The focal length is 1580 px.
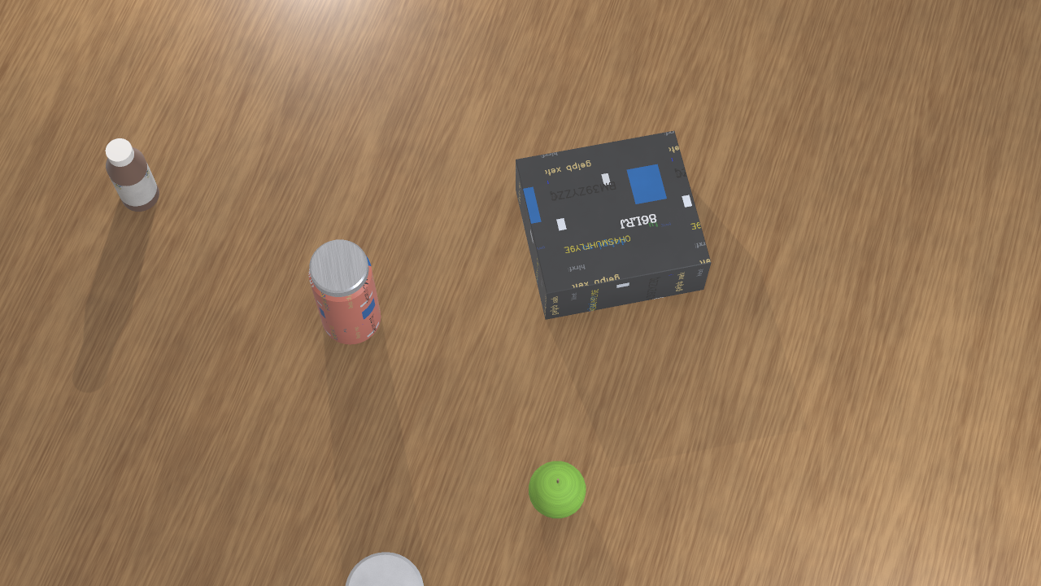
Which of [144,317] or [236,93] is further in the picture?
[236,93]

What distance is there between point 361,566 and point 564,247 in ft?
1.385

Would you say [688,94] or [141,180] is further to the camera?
[688,94]

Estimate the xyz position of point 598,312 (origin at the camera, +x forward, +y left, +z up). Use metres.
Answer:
(1.857, -0.091, -0.022)

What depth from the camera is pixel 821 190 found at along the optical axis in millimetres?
1921

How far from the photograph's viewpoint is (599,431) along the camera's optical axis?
5.904ft

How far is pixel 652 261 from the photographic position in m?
1.796

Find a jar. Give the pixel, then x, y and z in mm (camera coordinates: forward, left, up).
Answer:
(345, 291), at (1702, 189, 1)

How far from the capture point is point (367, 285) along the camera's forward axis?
5.655 ft

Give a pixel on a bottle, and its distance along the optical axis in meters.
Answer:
[131,176], 1.831 meters

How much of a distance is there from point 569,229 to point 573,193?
0.047 m

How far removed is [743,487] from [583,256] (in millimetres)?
317

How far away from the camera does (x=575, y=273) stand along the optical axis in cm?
179.0

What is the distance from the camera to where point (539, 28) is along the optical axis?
6.595 feet

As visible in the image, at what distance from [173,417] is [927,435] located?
0.860 metres

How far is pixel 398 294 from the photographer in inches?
73.45

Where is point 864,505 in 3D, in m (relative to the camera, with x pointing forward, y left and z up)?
(1.767, -0.385, -0.238)

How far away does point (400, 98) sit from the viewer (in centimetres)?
196.9
